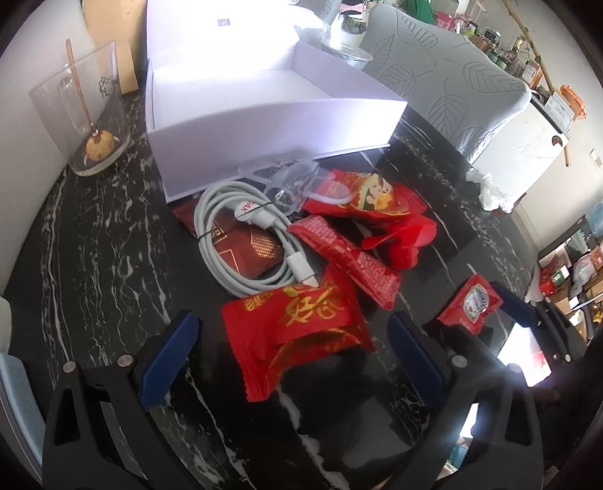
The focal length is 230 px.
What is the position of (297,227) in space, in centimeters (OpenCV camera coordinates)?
(0.2, -0.9, 13.3)

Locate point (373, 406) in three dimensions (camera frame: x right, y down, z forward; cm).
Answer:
(4.6, 9.3, 10.1)

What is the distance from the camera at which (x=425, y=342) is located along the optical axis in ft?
0.25

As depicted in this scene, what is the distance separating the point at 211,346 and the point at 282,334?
1.80 inches

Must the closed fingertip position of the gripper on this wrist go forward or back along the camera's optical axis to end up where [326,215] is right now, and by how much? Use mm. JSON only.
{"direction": "forward", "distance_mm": 30}

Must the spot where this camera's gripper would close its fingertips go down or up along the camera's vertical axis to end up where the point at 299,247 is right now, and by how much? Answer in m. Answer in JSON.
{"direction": "up", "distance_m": 0.032}

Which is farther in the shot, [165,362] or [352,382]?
[352,382]

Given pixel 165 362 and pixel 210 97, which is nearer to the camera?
pixel 165 362

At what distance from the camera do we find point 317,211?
14.9 centimetres

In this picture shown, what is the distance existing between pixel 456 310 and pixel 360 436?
4.07 inches

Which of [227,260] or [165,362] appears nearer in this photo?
[165,362]

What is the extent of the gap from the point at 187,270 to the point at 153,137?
8.0cm

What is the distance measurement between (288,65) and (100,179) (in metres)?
0.32

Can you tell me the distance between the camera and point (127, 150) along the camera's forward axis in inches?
6.67

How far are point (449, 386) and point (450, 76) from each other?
0.57 metres

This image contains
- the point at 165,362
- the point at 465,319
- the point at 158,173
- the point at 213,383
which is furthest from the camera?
the point at 158,173

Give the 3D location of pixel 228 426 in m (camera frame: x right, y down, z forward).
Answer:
(-0.033, 0.094, 0.087)

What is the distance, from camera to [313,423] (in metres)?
0.09

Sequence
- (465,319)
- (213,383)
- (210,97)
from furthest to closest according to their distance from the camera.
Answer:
1. (210,97)
2. (465,319)
3. (213,383)

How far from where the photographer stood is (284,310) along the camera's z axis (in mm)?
99

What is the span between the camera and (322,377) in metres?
0.11

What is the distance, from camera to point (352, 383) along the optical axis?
10.8cm

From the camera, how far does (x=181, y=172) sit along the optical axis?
134 mm

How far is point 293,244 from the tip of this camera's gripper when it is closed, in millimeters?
33

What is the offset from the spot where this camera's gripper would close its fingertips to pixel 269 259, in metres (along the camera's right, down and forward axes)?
(-0.014, -0.025, 0.003)

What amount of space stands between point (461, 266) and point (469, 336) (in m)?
0.08

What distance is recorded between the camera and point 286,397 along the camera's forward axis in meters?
0.10
